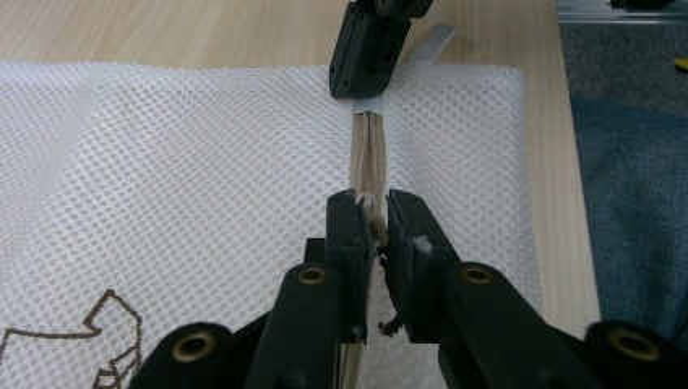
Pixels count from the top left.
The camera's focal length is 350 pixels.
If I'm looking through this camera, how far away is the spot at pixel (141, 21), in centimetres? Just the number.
22.2
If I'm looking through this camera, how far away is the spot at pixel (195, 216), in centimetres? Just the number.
15.5
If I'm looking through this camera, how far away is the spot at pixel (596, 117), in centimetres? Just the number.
21.0
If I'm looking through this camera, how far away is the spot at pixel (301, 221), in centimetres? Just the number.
14.6
